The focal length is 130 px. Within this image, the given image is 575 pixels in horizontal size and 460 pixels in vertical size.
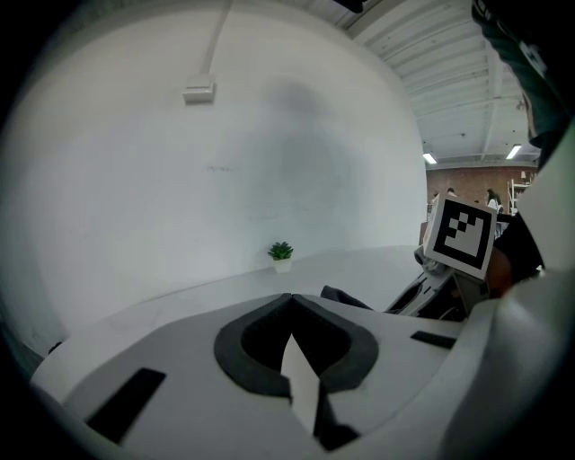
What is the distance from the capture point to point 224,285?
335 millimetres

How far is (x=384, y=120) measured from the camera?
635 mm

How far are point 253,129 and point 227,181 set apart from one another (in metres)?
0.180

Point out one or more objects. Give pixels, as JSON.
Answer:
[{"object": "junction box", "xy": [199, 92]}]

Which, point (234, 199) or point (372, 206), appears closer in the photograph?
point (234, 199)

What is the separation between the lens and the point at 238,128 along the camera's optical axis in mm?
336

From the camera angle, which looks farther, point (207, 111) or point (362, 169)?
point (362, 169)

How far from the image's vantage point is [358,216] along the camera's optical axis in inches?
22.77

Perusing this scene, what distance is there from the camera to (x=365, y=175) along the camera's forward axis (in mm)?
574

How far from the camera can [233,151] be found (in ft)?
1.120

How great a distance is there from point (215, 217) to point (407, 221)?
4.014 ft

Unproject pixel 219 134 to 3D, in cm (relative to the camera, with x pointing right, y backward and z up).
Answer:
(-19.7, -31.7, 26.6)

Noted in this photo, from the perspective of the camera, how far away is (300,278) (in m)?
0.356

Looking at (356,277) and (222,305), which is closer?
(222,305)

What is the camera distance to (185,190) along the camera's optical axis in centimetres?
30.2

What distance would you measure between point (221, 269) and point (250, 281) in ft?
0.311

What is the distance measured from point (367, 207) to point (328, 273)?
1.392 ft

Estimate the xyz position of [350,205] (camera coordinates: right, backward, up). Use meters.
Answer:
(0.267, -0.549, 0.096)
